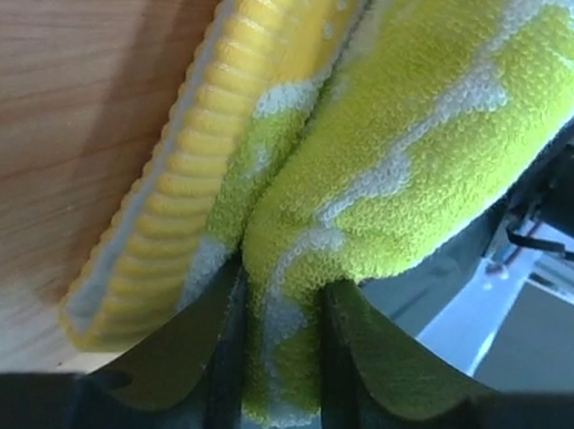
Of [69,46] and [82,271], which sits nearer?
[69,46]

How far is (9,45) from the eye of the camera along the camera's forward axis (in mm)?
83

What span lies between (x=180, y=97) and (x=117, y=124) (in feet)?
0.042

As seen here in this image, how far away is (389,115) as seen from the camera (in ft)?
0.372

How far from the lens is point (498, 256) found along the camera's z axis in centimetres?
49.9

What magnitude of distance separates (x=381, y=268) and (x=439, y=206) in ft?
0.058

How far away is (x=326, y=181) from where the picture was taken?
0.383 ft

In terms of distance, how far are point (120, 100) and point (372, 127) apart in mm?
47

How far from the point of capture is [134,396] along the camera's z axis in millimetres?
40

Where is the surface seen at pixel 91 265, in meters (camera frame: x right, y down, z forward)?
(-0.038, 0.010, 0.117)

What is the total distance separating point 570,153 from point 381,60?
1.310 feet

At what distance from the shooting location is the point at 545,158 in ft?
1.474

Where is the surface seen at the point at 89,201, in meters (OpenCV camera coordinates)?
(-0.037, -0.003, 0.113)

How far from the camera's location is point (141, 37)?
0.101 metres

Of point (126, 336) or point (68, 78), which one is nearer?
point (68, 78)

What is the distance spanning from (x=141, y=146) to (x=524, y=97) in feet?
0.238

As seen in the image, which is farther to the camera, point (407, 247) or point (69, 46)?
point (407, 247)

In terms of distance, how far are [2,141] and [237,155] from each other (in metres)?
0.042

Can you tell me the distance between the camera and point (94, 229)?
0.387 feet

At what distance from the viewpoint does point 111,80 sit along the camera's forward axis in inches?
3.97

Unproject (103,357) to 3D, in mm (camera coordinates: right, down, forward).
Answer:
(-43, 33, 141)
